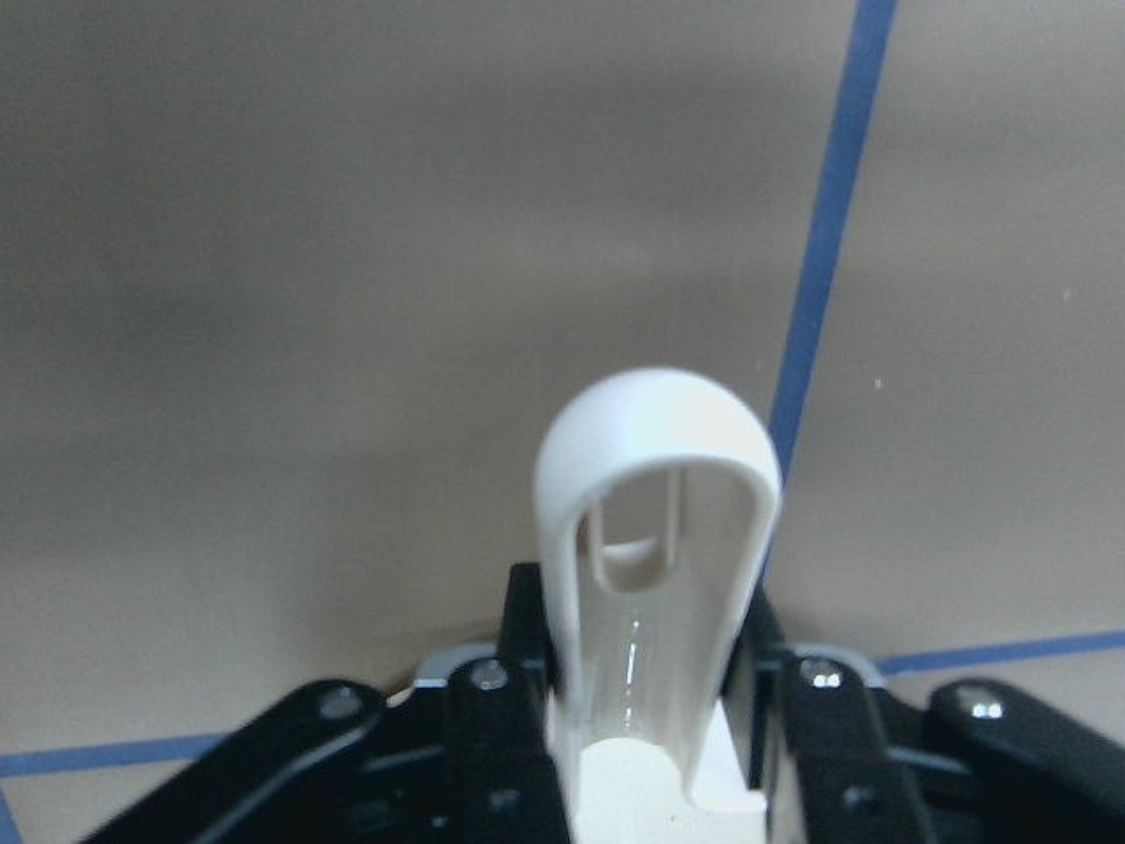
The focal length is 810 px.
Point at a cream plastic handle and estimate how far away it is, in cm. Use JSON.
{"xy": [645, 611], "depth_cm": 16.0}
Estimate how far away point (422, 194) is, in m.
0.20
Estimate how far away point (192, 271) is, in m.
0.19
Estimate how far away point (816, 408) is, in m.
0.24
